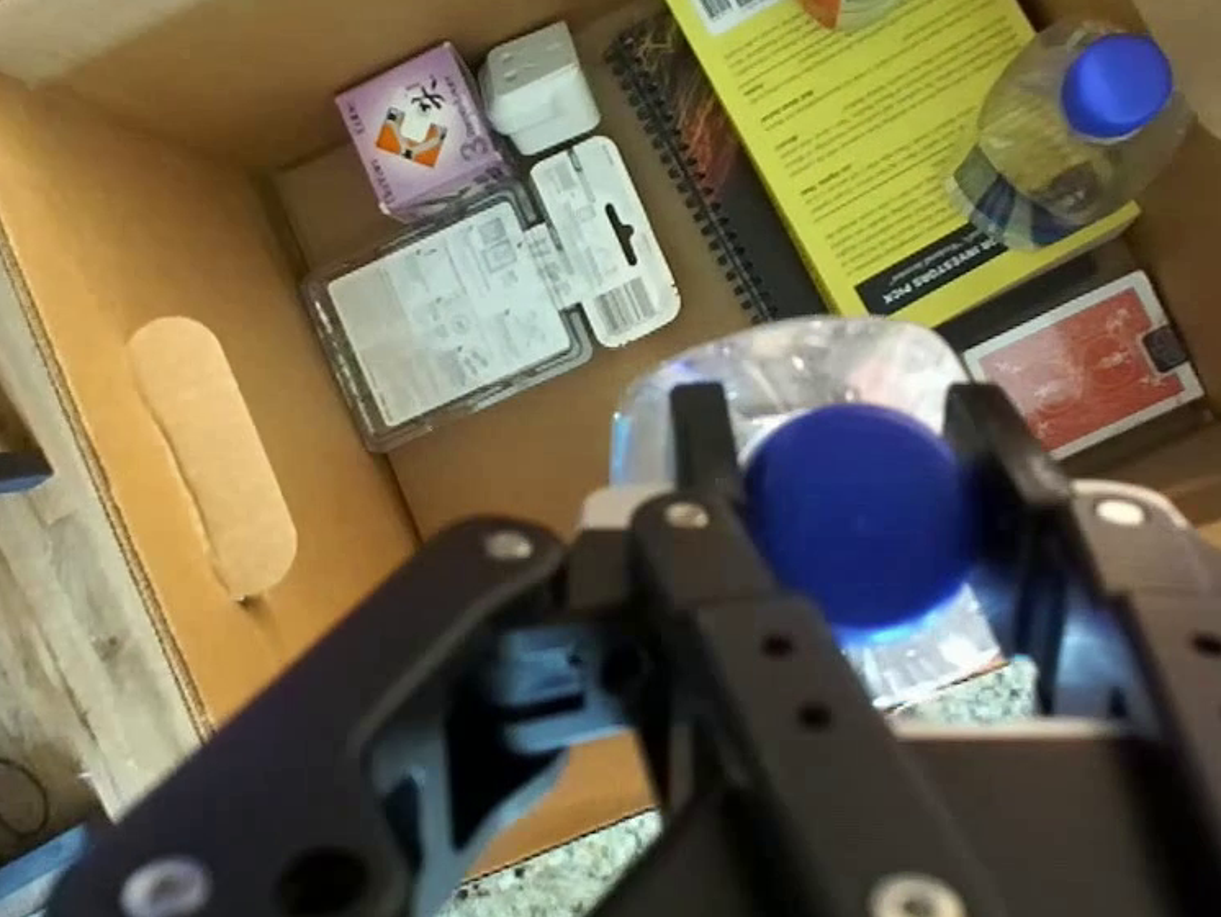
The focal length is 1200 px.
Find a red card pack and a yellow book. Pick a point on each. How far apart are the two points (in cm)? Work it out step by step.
Red card pack: pixel (1090, 370), depth: about 56.7 cm
Yellow book: pixel (851, 103), depth: about 55.9 cm
Gap in the image plane: about 16.9 cm
Depth gap = 56.7 - 55.9 = 0.8 cm
Distance = sqrt(gap in the image plane^2 + depth gap^2) = sqrt(16.9^2 + 0.8^2) = 16.9 cm
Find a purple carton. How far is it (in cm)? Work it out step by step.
Pixel: (414, 120)
Edges: (390, 69), (453, 198)
Size in pixels = sqrt((453 - 390)^2 + (198 - 69)^2) = 144 px
Physical size: about 6.6 cm
Depth = focal length * physical size / size in pixels = 1200 * 6.6 / 144 = 55.0 cm
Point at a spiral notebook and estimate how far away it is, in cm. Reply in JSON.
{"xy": [655, 63], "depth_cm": 59.9}
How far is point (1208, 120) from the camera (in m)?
0.402
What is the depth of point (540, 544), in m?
0.122
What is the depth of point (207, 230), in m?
0.530
